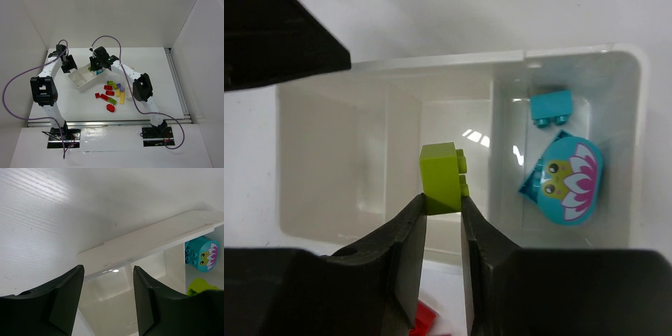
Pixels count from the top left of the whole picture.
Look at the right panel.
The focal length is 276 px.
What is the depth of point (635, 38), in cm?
22.6
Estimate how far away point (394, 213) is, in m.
0.240
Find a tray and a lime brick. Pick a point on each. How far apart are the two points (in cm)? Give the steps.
Tray: at (434, 63), depth ~ 18.2 cm
Lime brick: at (441, 175), depth ~ 14.0 cm
Offset in the image plane ~ 7.3 cm
Depth offset = 18.2 - 14.0 = 4.2 cm
Total distance = sqrt(offset in the image plane**2 + depth offset**2) = sqrt(7.3**2 + 4.2**2) = 8.4 cm
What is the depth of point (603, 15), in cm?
23.2
